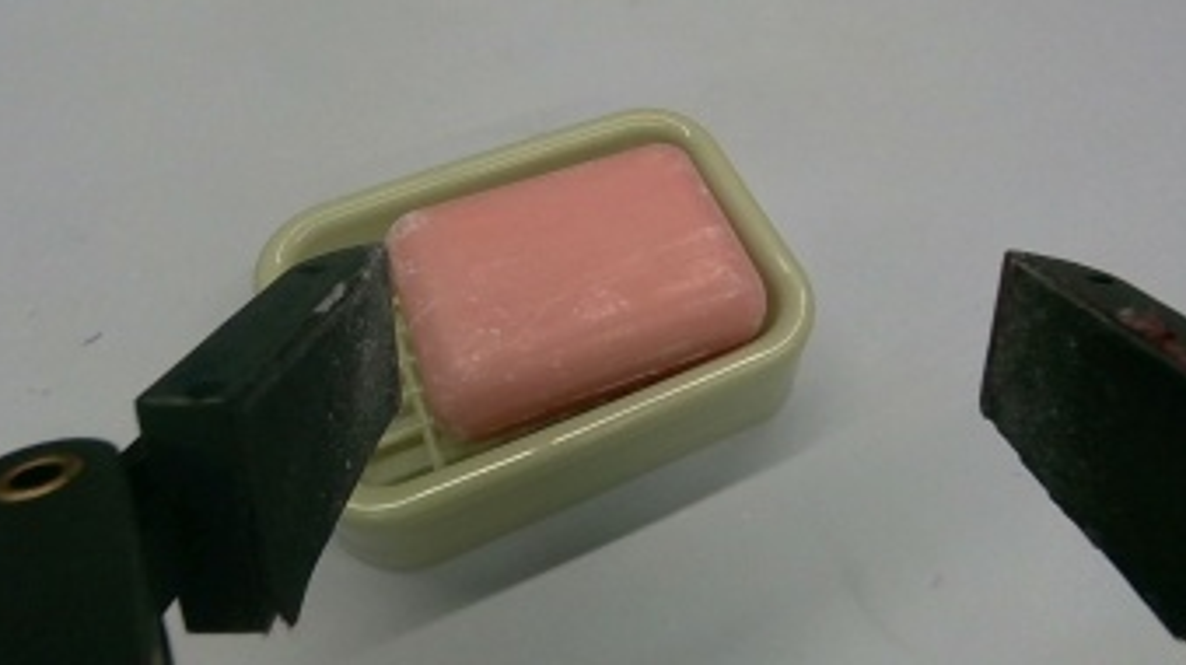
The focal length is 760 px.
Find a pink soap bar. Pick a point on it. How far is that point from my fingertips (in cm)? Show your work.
Where the fingertips would meet: pixel (680, 295), depth: about 11.4 cm
Pink soap bar: pixel (575, 278), depth: about 16.6 cm
Forward = object depth - fingertip depth = 16.6 - 11.4 = 5.2 cm
Right of the fingertips: about -1.8 cm
Down from the fingertips: about 0.0 cm
Straight-line distance = sqrt(forward^2 + right^2 + down^2) = sqrt(5.2^2 + (-1.8)^2 + 0.0^2) = 5.5 cm
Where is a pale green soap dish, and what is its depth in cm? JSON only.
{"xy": [449, 495], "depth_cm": 15.3}
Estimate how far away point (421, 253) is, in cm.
16.8
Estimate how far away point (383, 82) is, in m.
0.26
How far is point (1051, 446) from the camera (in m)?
0.08
